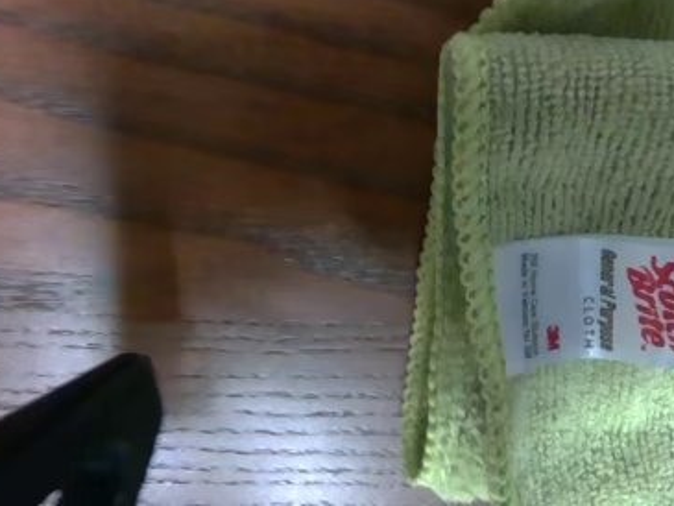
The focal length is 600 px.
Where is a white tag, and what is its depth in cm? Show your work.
Position in the image: (608, 296)
Edges: (612, 236), (617, 358)
Span in pixels = sqrt((617 - 612)^2 + (358 - 236)^2) = 122 px
True span: about 2.1 cm
Distance from the camera = focal length * true span / span in pixels = 600 * 2.1 / 122 = 10.3 cm
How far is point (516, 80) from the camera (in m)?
0.088
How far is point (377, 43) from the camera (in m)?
0.108
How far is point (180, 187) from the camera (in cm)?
10.6
